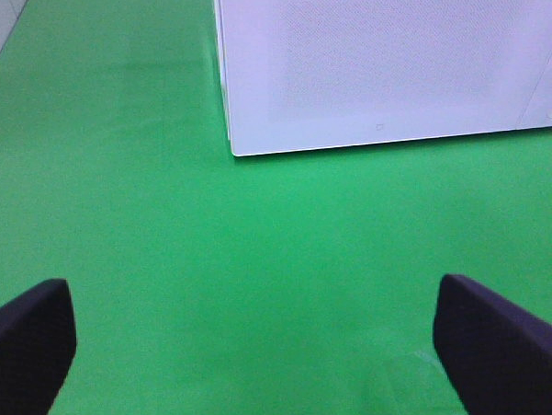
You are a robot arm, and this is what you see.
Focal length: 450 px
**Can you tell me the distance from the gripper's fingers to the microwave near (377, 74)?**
42.0 cm

